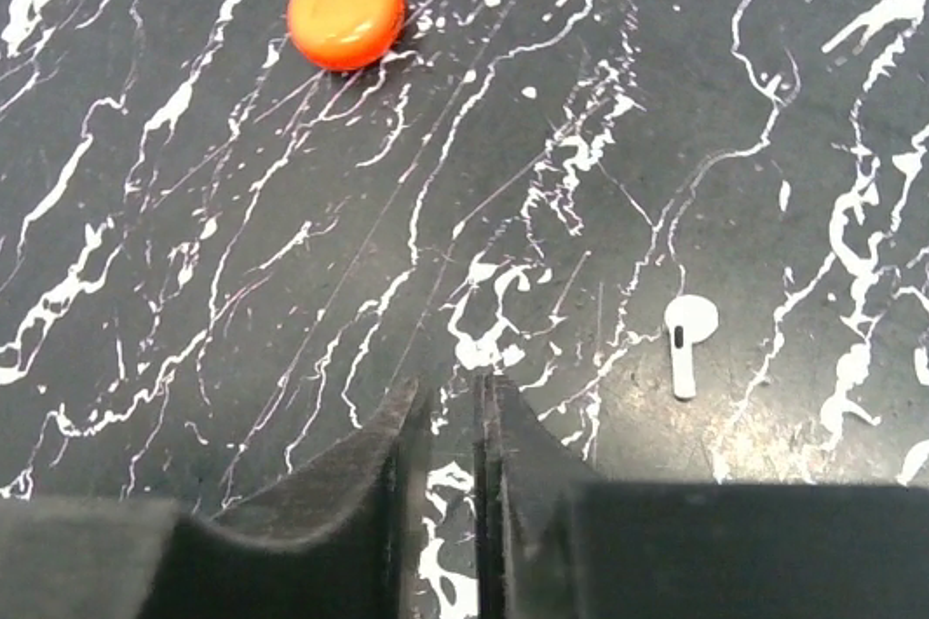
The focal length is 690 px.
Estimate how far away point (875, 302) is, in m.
0.215
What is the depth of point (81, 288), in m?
0.303
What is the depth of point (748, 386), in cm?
22.0
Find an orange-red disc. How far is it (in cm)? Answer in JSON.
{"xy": [345, 6], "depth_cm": 27.5}
